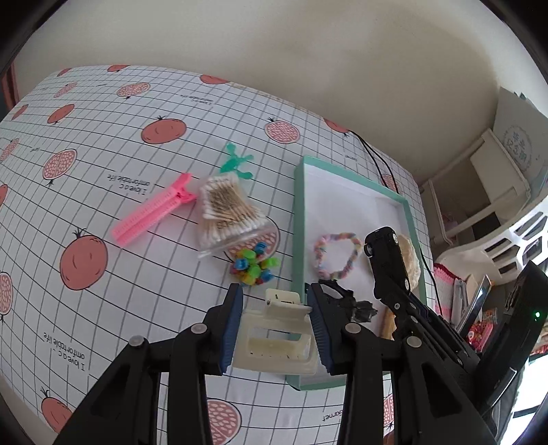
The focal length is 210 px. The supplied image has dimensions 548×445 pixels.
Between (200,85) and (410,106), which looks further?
(410,106)

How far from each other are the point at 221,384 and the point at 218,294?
0.094 m

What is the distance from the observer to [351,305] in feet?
0.701

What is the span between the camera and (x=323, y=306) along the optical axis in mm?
94

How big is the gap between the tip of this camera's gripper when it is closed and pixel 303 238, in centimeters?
10.5

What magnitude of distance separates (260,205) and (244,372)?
0.637 ft

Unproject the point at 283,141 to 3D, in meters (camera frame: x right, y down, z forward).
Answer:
(0.017, -0.156, 0.327)

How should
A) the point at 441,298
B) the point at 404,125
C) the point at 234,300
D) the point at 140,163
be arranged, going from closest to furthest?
the point at 234,300 → the point at 140,163 → the point at 441,298 → the point at 404,125

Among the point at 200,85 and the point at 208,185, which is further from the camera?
the point at 200,85

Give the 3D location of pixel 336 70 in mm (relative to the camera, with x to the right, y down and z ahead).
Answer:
(141, -369, 348)

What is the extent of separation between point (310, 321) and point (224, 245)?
0.403 ft

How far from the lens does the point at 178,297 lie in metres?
0.186

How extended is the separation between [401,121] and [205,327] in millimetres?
582

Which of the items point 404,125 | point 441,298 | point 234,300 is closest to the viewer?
point 234,300

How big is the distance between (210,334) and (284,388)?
16.6cm

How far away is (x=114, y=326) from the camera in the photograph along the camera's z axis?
14.8cm

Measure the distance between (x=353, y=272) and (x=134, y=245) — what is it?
269 mm

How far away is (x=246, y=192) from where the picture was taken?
26.1 cm

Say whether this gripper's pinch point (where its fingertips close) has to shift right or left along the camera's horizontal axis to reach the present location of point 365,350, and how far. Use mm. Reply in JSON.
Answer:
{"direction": "right", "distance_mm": 34}

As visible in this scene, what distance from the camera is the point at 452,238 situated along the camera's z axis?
39.1 cm

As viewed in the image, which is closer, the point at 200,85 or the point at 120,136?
the point at 120,136

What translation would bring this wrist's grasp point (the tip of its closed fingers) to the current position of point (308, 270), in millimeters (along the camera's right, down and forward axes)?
(42, 7, 113)

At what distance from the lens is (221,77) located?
1.335 ft

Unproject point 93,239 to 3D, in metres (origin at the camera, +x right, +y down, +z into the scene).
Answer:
(-0.200, 0.005, 0.170)

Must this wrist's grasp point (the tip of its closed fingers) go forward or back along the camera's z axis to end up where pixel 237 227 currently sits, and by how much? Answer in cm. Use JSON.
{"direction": "forward", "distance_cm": 8.0}

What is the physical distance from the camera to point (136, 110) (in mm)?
257

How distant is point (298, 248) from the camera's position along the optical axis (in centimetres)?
23.3
